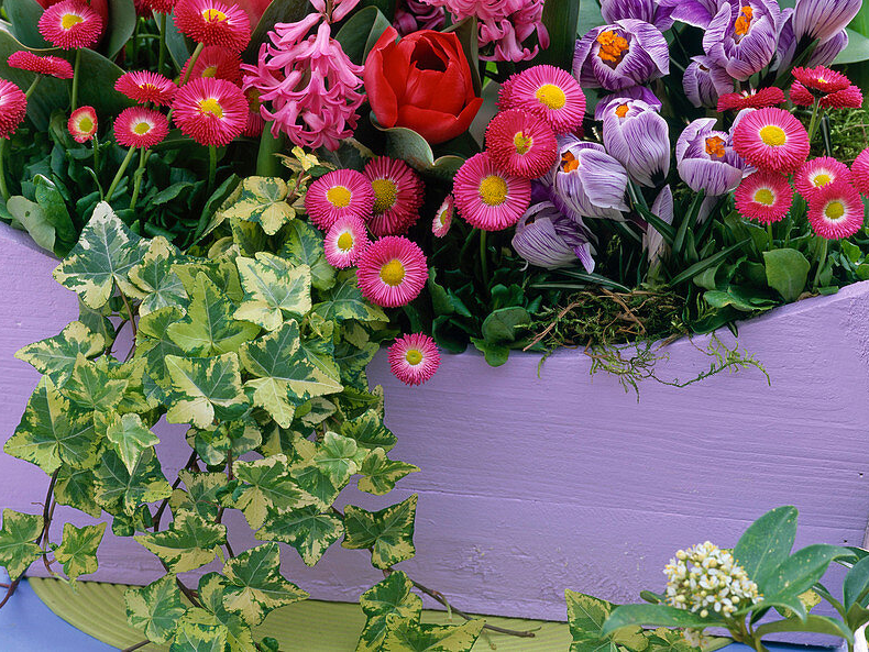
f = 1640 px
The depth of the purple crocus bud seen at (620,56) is 690 millimetres.
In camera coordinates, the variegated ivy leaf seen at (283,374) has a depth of 649 millimetres.
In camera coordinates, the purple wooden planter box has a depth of 710 millimetres.
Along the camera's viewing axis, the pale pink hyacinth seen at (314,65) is 662 millimetres out.
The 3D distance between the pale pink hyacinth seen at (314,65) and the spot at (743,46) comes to 174 millimetres.
